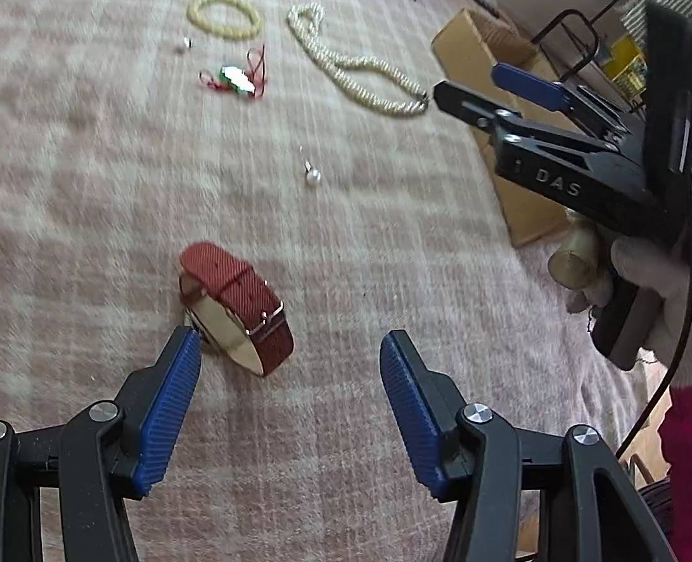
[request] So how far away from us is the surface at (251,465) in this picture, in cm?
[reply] 17.2 centimeters.
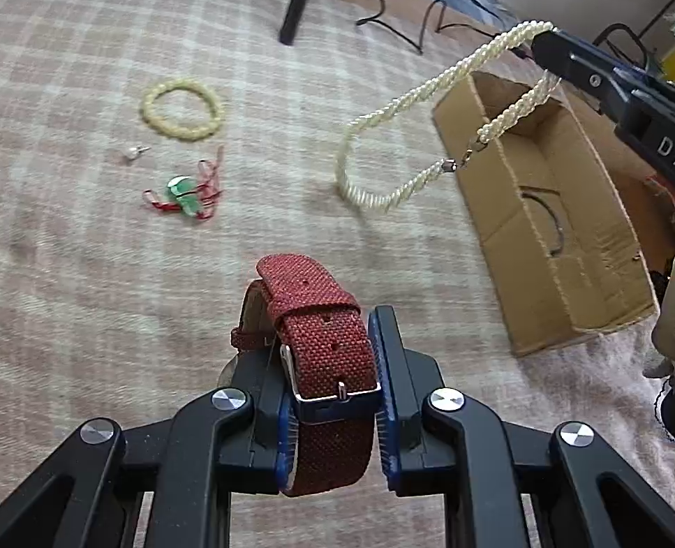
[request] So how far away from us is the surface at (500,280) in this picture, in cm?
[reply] 32.4 centimeters.
